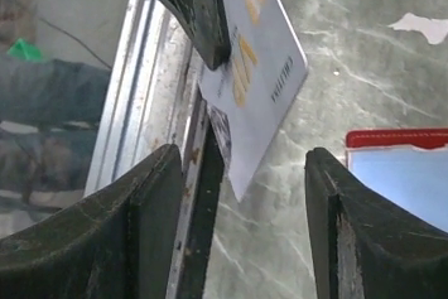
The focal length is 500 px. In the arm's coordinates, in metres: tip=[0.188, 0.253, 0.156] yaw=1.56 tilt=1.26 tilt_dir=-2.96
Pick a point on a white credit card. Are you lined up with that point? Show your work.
White credit card: pixel (259, 68)
Spot straight below the gripper: (251, 152)
Gap right in the image ~ 0.017 m
Gap up in the image ~ 0.015 m
Image right, in the arm's axes = (cos(yaw), sin(yaw)) = (cos(1.56), sin(1.56)) = (0.011, 1.000)
Image up, in the arm's axes = (-sin(yaw), cos(yaw)) = (-1.000, 0.011)
Move = gap right * image right + gap up * image up = 0.017 * (0.011, 1.000) + 0.015 * (-1.000, 0.011) = (-0.015, 0.017) m
New position = tip + move = (0.188, 0.253) + (-0.015, 0.017) = (0.173, 0.270) m
Length of the move = sqrt((-0.015)**2 + 0.017**2) = 0.023 m
Lined up (within 0.02 m)? 0.023 >= 0.02, so no
